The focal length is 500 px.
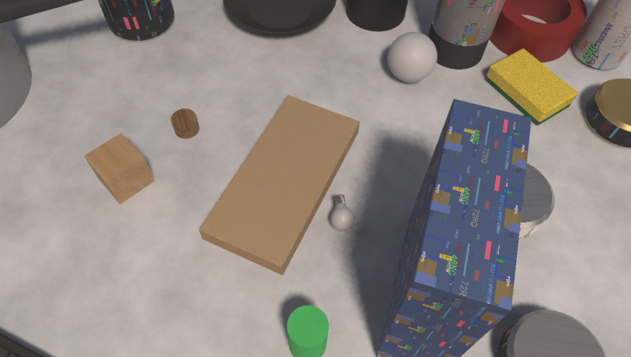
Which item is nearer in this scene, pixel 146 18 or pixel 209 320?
pixel 209 320

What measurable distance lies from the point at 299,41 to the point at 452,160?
0.39 metres

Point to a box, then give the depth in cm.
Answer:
(460, 240), 31.0 cm

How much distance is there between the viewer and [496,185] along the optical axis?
332 mm

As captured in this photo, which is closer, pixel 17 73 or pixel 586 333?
pixel 586 333

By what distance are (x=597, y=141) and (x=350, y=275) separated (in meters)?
0.34

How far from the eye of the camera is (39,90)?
0.62 meters

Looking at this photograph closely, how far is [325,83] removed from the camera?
2.079 ft

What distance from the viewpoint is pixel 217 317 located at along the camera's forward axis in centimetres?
47.0

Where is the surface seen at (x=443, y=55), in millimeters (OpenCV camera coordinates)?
(164, -157, 641)

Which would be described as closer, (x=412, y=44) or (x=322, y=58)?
(x=412, y=44)

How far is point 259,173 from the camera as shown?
53.1 cm

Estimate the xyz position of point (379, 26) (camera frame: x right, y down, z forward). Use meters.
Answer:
(0.088, -0.206, 0.681)

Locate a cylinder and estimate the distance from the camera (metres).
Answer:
(308, 333), 0.409 metres

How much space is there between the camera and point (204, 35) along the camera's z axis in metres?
0.68

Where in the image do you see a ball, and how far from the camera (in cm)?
(412, 57), 59.0 cm

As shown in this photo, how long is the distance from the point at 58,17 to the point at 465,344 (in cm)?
66.3

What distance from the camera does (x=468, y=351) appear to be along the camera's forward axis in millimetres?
458

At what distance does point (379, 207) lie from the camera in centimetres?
53.8

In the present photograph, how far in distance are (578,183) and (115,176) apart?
49.7 centimetres
